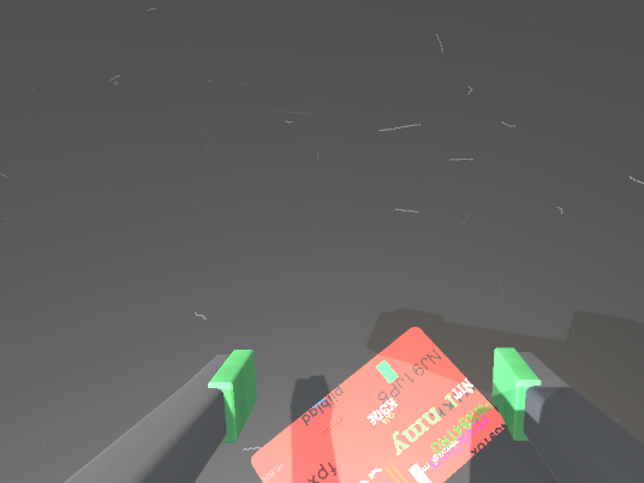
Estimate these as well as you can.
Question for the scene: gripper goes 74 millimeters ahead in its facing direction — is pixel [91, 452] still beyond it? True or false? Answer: False
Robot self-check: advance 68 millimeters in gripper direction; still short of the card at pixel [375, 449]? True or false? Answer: False
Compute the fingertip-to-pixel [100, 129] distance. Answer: About 250 millimeters
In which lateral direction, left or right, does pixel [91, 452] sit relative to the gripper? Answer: Left
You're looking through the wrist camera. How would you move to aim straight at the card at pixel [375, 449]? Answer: Right: 1 millimeter / down: 45 millimeters
